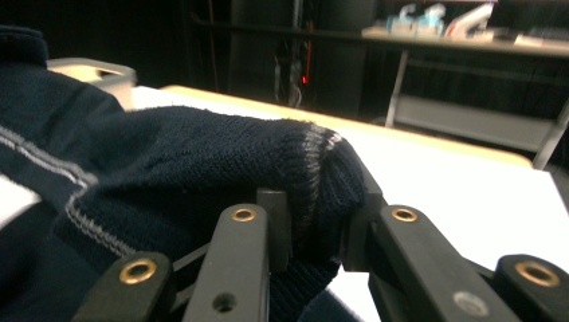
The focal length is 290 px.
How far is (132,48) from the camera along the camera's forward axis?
50.44 inches

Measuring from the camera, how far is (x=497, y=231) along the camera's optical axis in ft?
0.980

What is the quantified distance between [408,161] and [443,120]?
1.397m

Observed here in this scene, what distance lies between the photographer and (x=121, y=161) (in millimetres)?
154

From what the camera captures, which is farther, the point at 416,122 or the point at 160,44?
the point at 416,122

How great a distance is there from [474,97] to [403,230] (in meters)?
1.786

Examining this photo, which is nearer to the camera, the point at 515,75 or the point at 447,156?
the point at 447,156

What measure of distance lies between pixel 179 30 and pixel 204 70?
222 millimetres

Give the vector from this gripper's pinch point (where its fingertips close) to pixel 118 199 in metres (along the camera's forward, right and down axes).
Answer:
(0.013, -0.080, 0.008)

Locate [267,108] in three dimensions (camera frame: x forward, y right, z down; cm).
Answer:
(62.5, -3.3, -11.5)

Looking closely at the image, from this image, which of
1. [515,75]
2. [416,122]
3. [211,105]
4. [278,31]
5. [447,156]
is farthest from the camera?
[416,122]

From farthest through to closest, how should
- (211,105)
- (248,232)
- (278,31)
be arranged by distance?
1. (278,31)
2. (211,105)
3. (248,232)

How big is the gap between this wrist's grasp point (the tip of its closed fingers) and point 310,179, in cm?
2.8

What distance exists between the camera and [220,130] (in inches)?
4.38

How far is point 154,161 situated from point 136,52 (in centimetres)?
141.8

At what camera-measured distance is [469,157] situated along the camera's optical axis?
0.436 metres

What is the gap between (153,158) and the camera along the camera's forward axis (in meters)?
0.120

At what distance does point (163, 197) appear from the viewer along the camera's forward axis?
11.2cm

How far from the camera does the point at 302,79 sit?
2.077 m

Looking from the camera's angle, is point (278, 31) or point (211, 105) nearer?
point (211, 105)

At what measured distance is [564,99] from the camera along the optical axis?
1333 mm

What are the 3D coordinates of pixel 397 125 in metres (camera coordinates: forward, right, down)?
(1.732, 0.683, -0.217)

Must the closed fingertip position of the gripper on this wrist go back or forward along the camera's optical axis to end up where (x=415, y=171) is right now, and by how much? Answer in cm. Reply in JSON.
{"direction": "forward", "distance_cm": 28.5}

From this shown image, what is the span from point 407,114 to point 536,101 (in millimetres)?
579

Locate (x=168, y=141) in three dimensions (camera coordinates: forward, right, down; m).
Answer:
(0.125, -0.049, -0.009)

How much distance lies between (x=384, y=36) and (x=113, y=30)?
1084 millimetres

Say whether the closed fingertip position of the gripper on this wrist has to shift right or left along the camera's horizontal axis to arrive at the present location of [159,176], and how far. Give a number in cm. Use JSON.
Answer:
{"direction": "left", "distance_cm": 5.5}
